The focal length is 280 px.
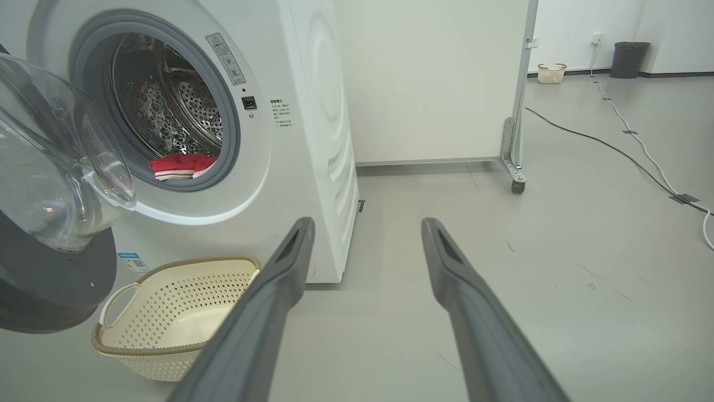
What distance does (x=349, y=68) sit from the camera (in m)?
0.951

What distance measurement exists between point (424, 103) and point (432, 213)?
15.87 inches

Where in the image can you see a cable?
(641,147)

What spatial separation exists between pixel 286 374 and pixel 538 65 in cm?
320.9

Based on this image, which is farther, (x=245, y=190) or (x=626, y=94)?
(x=626, y=94)

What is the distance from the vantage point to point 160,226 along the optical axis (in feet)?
2.058

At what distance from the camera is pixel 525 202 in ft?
3.152

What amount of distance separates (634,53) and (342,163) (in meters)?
3.065

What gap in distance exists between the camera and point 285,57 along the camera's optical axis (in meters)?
0.414

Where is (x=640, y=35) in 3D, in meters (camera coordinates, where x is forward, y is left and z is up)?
(2.276, -2.494, 1.625)

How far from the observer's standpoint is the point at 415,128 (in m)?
1.054

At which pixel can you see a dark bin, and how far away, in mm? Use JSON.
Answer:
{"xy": [630, 58], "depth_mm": 2241}

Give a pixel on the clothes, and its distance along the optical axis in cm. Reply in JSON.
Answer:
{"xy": [181, 165], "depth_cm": 59.5}

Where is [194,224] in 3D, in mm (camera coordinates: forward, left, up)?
(613, 361, -7)

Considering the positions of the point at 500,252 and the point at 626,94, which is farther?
the point at 626,94

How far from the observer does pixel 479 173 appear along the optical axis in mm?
1178

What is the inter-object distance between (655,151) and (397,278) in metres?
1.377

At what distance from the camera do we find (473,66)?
3.012 feet

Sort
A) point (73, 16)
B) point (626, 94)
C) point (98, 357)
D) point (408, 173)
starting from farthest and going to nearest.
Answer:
point (626, 94) > point (408, 173) > point (98, 357) > point (73, 16)

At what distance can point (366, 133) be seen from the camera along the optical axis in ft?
3.543
